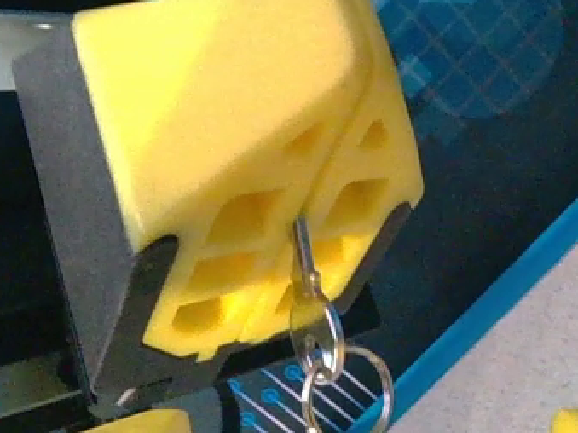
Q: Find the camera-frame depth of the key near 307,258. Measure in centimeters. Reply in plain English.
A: The distance between the lens and the key near 307,258 is 10.4 cm.
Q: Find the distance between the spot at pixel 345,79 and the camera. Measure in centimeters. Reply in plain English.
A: The camera is separated from the spot at pixel 345,79 by 8.2 cm.
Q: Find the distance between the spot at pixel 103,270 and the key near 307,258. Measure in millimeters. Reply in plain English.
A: Taking depth into account, the spot at pixel 103,270 and the key near 307,258 are 30 mm apart.
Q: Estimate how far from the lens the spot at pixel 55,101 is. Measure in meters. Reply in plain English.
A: The estimated depth of the spot at pixel 55,101 from the camera is 0.104 m.
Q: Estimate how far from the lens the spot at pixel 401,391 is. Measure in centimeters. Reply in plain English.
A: The spot at pixel 401,391 is at a depth of 72.8 cm.
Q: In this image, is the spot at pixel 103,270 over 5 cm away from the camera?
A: Yes.
